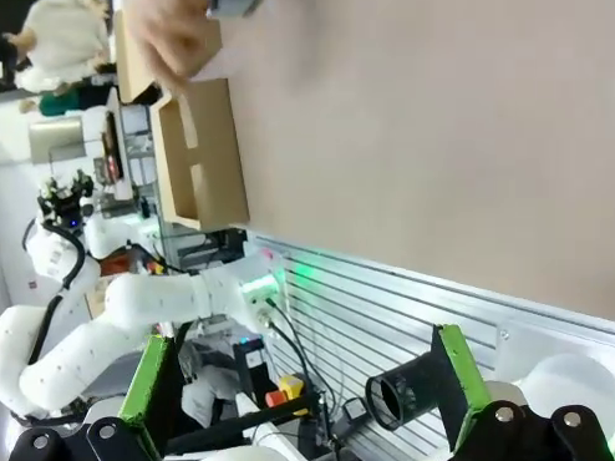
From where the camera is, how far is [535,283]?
285mm

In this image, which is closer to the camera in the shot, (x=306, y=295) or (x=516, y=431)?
(x=516, y=431)

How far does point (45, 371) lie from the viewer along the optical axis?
31.20 inches

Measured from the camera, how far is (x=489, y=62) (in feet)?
0.912

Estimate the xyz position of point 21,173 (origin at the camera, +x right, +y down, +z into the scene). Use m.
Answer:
(-3.579, -0.715, 4.873)

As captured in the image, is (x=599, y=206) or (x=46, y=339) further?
(x=46, y=339)

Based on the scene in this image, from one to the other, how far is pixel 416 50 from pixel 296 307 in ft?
2.441

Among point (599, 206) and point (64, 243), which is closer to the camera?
point (599, 206)

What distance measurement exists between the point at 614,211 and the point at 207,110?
0.608m

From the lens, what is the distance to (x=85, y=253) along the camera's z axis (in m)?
1.075

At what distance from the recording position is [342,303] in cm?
81.7

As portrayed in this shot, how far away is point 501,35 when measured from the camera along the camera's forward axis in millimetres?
264

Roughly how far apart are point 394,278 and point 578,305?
41.8 cm

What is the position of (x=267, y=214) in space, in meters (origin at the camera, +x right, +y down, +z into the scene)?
(-0.060, -0.023, 0.676)

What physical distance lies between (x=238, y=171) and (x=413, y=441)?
534 mm

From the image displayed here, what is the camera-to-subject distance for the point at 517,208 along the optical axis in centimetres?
28.8

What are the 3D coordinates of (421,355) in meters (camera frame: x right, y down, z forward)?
(0.166, 0.180, 0.625)

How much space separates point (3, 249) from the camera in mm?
4779

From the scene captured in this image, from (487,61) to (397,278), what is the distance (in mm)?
425

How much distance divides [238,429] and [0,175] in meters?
5.590

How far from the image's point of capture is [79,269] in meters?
1.056

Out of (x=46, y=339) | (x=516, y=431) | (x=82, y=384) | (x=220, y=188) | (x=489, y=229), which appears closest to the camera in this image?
(x=516, y=431)

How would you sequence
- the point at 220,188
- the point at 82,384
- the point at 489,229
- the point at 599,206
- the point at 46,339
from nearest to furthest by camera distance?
the point at 599,206 < the point at 489,229 < the point at 220,188 < the point at 82,384 < the point at 46,339
